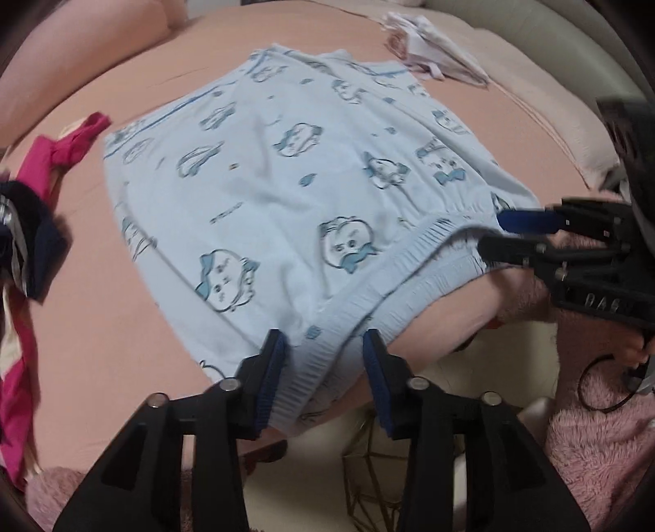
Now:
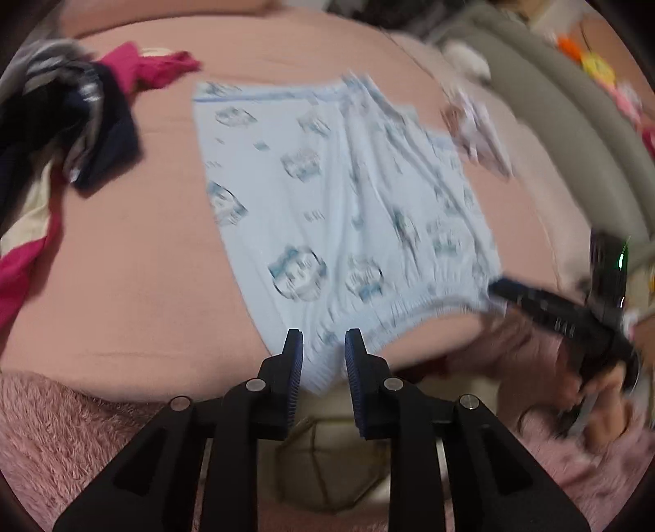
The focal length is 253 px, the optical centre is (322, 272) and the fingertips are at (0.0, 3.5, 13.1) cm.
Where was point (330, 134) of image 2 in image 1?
[236, 113]
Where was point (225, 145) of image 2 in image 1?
[130, 182]
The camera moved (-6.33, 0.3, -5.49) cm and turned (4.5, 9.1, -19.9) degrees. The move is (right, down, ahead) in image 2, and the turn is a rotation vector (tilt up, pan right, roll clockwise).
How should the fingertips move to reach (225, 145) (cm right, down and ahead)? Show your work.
Match in image 1: (130, 182)
Lens distortion: too large to triangulate
Estimated depth ~ 19.2 cm
Right of the camera ~ -8.7 cm
Down from the camera ~ -11.4 cm
Offset = (right, down, depth) - fingertips = (-8.7, -11.4, 19.2) - (0.0, 3.5, 13.1) = (-8.7, -14.9, 6.1) cm
Between the fingers? no
